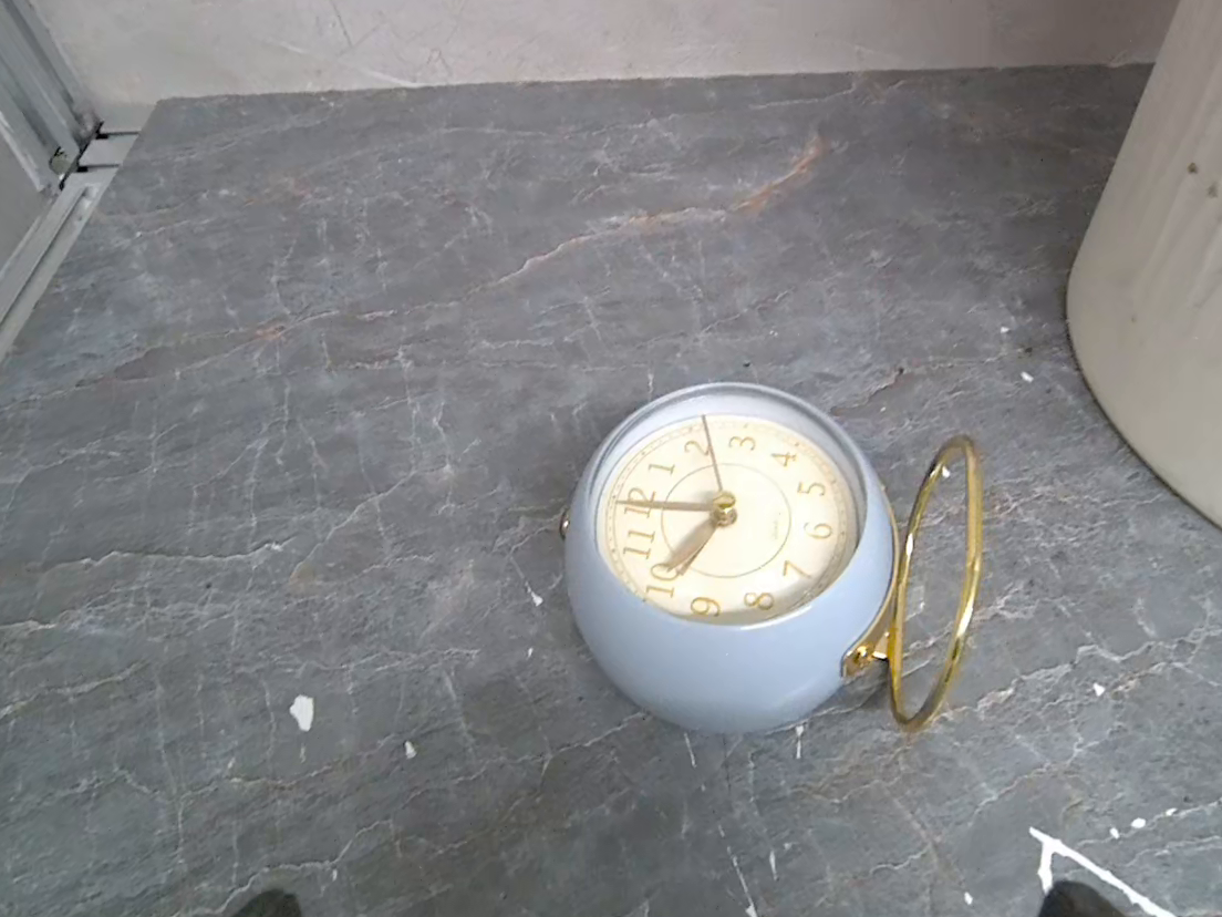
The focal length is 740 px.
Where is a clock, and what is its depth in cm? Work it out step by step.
Location: (735, 559)
Edge pixels: (771, 389), (771, 728)
Span in the image = 728 − 389 = 339 px
True span ≈ 8.4 cm
Depth = focal length × true span ÷ span in the image = 740 × 8.4 ÷ 339 = 18.3 cm
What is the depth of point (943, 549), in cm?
23.9
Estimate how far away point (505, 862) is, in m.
0.19
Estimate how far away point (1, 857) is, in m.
0.19
